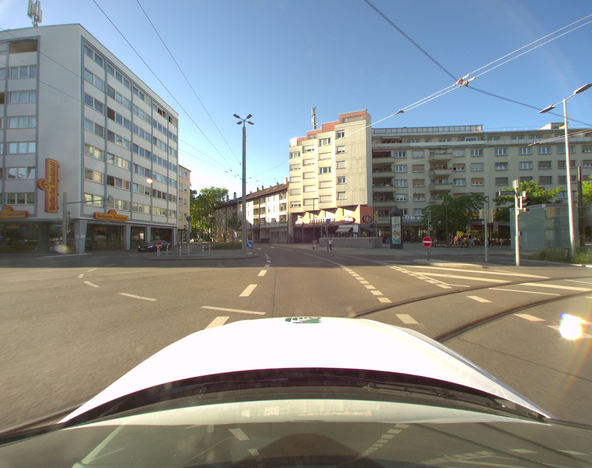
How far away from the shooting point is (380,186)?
1641 inches

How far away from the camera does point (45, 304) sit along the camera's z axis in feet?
16.9

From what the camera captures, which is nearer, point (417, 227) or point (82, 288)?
point (82, 288)

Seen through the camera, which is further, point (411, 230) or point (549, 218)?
point (411, 230)

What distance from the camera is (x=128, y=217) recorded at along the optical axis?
30.5 meters

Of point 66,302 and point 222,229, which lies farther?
point 222,229

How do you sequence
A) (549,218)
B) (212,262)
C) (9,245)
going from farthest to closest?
(9,245) → (549,218) → (212,262)

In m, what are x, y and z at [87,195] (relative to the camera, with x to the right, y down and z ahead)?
(-24.26, -4.17, 25.31)

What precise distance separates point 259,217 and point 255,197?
6940 mm

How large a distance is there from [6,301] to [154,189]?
3559 centimetres

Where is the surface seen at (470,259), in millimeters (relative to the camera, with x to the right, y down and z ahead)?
(12890, 1996, 16758)

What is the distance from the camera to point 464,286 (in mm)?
7033

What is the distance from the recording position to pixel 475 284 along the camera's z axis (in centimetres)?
731

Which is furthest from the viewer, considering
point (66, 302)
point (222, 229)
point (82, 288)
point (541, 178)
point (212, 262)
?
point (222, 229)

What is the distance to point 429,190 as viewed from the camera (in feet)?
137

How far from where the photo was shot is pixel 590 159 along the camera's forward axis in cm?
4041

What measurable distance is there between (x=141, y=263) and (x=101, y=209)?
17.0m

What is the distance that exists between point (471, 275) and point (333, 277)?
5522mm

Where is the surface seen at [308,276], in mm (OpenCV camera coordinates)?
(338, 1739, 8985)

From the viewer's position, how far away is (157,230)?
41.0 m

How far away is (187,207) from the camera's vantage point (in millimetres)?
45809

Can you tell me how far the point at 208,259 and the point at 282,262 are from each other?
274 inches

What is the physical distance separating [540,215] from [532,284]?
65.2 feet
